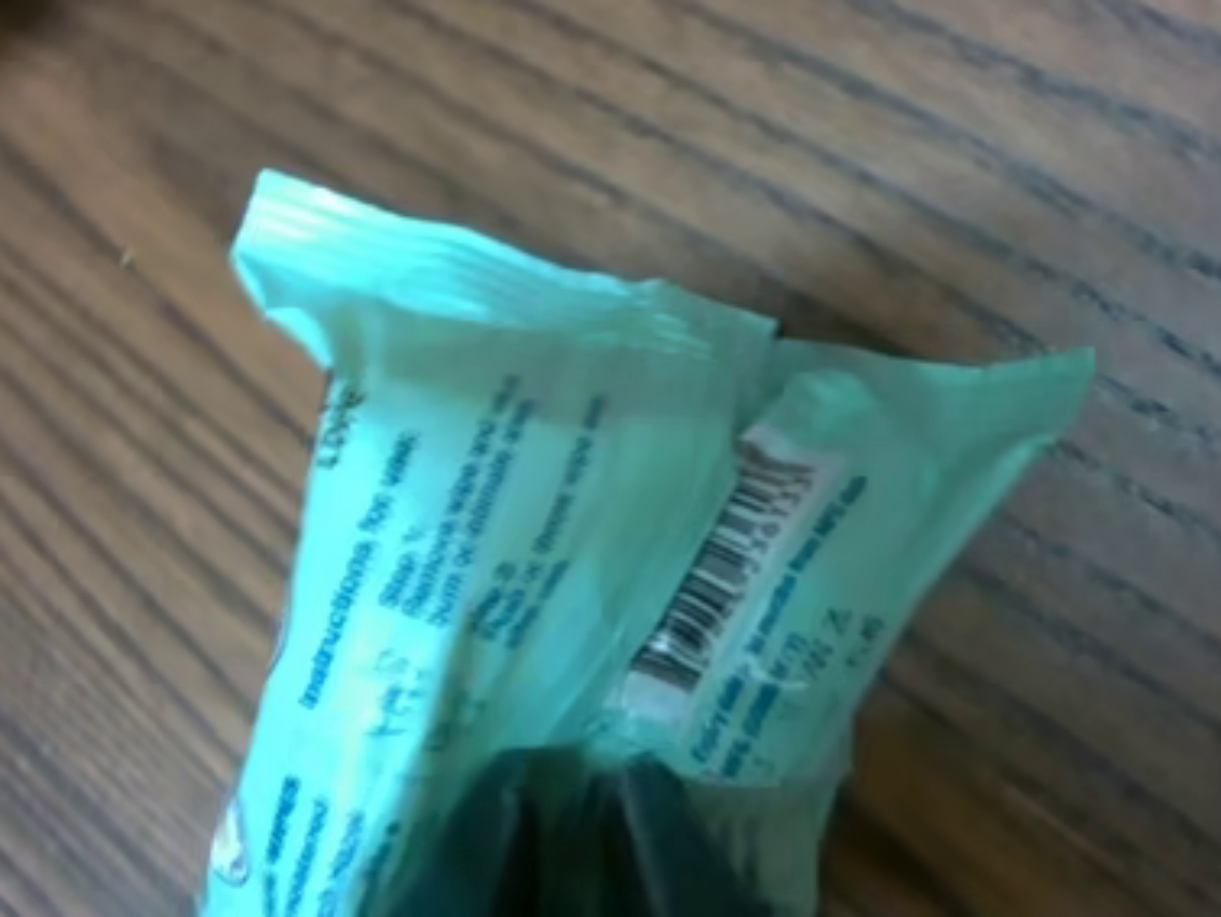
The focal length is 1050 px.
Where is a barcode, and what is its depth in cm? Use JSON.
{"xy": [775, 484], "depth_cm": 9.9}
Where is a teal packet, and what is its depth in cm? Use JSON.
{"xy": [646, 507], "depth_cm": 9.6}
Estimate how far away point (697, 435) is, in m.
0.098
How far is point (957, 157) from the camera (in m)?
0.109
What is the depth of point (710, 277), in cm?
11.5
